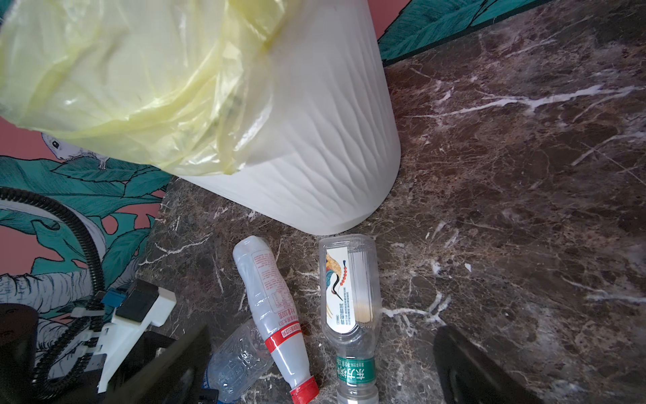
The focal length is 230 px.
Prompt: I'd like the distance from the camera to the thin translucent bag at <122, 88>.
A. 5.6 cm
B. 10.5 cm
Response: B

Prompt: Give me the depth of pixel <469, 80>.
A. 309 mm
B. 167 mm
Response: A

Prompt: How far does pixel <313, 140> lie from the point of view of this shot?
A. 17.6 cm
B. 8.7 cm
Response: A

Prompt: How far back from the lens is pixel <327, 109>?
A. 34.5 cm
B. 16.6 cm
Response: B

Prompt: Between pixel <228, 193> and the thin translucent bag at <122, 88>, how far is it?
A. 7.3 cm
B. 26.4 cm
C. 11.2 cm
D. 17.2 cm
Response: C

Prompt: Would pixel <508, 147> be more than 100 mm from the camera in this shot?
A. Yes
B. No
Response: A

